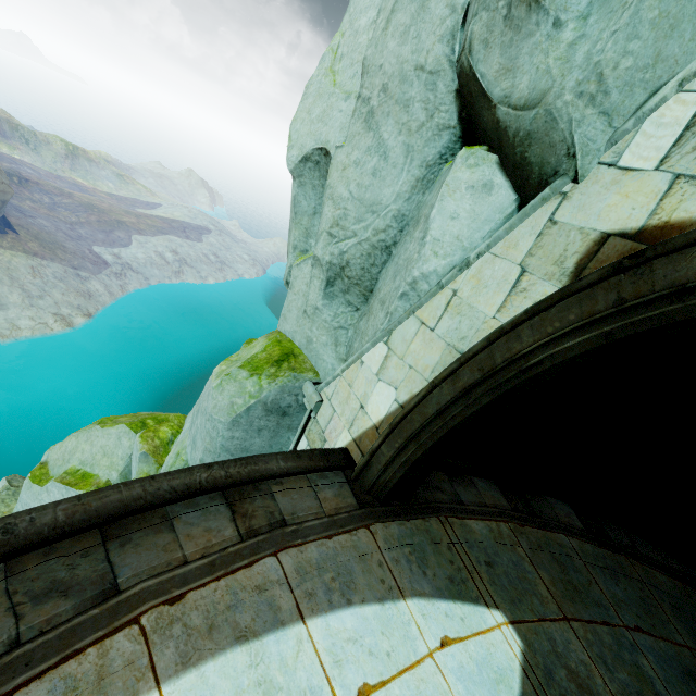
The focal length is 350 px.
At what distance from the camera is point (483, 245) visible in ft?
9.66

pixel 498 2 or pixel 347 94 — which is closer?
pixel 498 2

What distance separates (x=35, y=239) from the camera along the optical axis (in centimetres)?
2948

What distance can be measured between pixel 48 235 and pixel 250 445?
37802 millimetres

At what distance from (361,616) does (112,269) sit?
138 feet

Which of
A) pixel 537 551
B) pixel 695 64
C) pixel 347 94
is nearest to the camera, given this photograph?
pixel 695 64

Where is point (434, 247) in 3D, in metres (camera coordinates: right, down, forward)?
(0.82, -0.95, 3.28)

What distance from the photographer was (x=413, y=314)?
11.7ft

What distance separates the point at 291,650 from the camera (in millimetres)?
2312

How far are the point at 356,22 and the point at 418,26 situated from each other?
280 centimetres

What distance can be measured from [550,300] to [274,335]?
496 cm

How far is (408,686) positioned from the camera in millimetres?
2406

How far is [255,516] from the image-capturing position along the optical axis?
3.04 m

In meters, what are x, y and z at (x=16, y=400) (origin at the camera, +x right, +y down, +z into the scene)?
(-19.98, 3.18, 21.00)

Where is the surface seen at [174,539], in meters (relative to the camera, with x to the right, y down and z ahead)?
(-1.30, 1.44, 2.61)

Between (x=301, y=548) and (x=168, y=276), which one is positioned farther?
(x=168, y=276)

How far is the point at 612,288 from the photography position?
2131 millimetres

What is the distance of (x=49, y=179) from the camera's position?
45406mm

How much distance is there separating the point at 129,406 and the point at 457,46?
29.5 meters

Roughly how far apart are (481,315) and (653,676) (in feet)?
12.5

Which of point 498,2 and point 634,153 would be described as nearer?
point 634,153

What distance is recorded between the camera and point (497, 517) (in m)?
4.37

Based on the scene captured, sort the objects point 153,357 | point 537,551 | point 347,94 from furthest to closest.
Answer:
point 153,357 > point 347,94 > point 537,551
